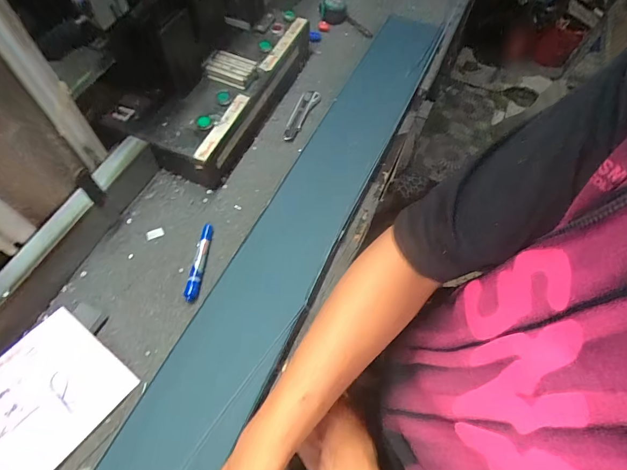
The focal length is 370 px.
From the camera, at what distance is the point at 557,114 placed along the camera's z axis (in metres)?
0.27

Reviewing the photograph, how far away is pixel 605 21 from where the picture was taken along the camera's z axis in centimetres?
123.9

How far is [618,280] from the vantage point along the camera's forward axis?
207mm

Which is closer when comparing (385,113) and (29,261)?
(29,261)

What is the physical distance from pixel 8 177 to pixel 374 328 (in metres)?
0.49

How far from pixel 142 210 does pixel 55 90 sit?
0.22 meters

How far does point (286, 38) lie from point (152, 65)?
0.870 feet

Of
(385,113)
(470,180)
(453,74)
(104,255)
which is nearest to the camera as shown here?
(470,180)

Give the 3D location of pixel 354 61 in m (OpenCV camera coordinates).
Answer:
(0.097, -0.411, 0.863)

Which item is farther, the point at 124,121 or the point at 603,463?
the point at 124,121

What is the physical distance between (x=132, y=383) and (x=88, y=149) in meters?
0.35

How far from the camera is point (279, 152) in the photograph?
73.1cm

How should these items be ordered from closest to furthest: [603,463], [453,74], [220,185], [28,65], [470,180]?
[603,463]
[470,180]
[28,65]
[220,185]
[453,74]

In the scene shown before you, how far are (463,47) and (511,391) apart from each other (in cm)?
241.4

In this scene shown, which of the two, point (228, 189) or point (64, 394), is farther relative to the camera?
point (228, 189)

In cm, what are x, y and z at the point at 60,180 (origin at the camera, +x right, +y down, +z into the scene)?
(-35.0, -7.5, 50.5)

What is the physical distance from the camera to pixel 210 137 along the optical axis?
2.004 feet

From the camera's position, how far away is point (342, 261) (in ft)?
2.12

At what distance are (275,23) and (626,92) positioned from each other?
0.64 metres

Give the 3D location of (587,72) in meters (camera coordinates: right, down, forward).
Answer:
(1.034, -0.613, 1.378)

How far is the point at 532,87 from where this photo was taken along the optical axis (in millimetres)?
2173

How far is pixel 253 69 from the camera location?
64.6cm

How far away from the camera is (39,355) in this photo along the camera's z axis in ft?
1.63
